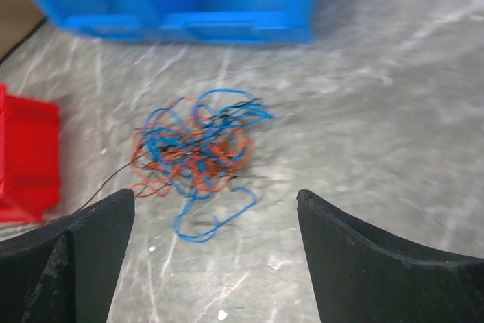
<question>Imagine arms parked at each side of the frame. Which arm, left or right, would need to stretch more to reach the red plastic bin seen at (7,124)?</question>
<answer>Right.</answer>
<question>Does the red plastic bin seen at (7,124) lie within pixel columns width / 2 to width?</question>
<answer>No.</answer>
